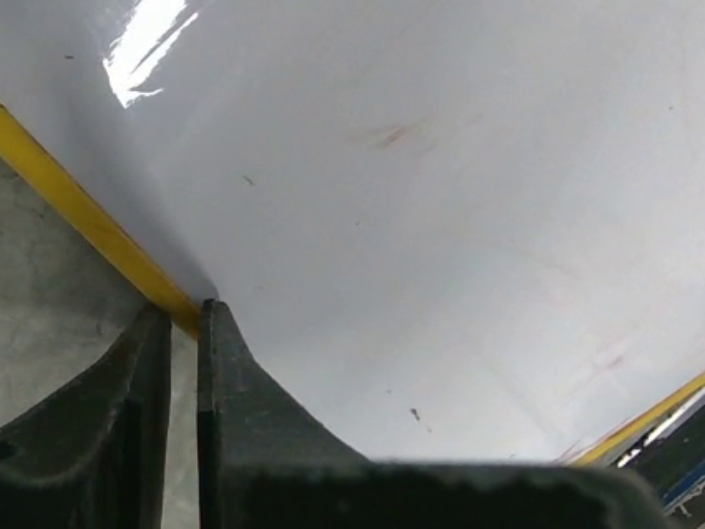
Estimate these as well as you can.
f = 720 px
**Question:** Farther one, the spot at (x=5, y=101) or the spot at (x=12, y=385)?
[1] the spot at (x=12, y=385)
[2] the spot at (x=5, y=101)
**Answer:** [1] the spot at (x=12, y=385)

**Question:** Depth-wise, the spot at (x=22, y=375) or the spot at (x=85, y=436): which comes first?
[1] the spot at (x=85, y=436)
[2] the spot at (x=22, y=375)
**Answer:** [1] the spot at (x=85, y=436)

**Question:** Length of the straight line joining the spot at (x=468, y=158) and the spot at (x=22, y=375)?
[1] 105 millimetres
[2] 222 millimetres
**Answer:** [1] 105 millimetres

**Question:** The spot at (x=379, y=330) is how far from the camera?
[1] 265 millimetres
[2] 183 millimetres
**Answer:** [2] 183 millimetres

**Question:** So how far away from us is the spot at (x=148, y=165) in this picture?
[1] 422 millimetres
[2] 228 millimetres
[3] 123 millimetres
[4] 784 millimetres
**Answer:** [3] 123 millimetres

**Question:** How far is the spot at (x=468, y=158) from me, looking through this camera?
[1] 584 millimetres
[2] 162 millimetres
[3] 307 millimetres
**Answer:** [2] 162 millimetres

